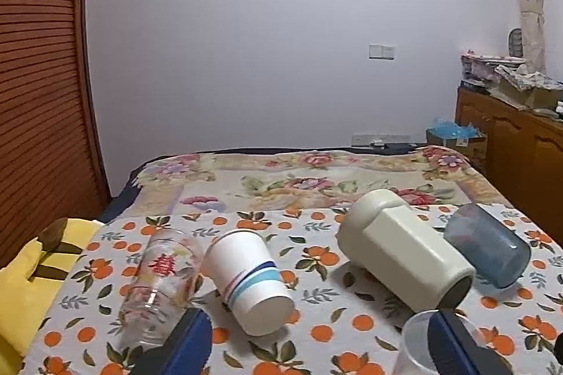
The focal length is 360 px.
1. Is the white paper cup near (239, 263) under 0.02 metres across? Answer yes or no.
no
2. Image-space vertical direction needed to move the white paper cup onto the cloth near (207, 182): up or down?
up
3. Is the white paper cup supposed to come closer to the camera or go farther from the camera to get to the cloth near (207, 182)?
farther
